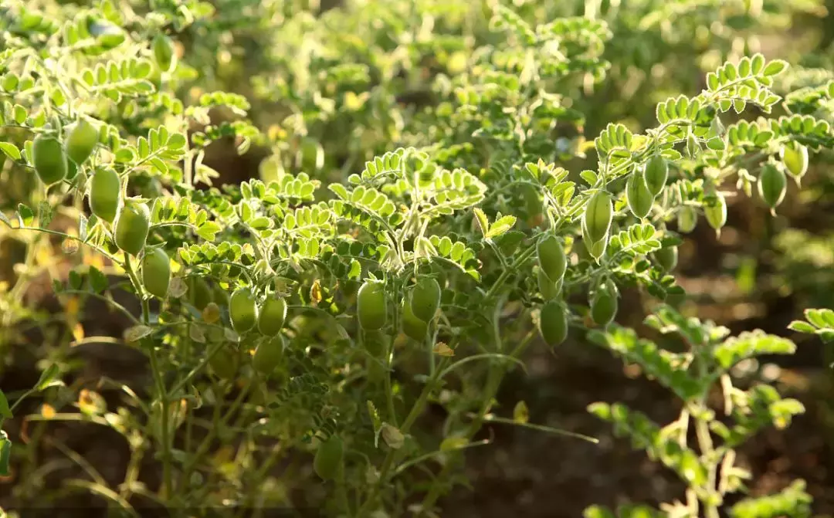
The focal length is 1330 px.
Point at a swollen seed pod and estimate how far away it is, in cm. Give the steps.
Pixel: (105, 194)
Edge pixels: (105, 167), (105, 220)
Size in the image = 220 - 167 = 53 px
Physical size: about 2.1 cm
Distance from the camera = focal length * physical size / size in the image = 1330 * 2.1 / 53 = 52.7 cm
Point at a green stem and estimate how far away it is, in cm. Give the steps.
Pixel: (156, 380)
Edge pixels: (129, 255), (173, 494)
Size in the image = sqrt((173 - 129)^2 + (494 - 255)^2) = 243 px
Physical size: about 11.5 cm
Distance from the camera = focal length * physical size / size in the image = 1330 * 11.5 / 243 = 62.9 cm
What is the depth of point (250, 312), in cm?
57.2
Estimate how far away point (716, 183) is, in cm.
65.8
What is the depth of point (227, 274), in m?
0.602
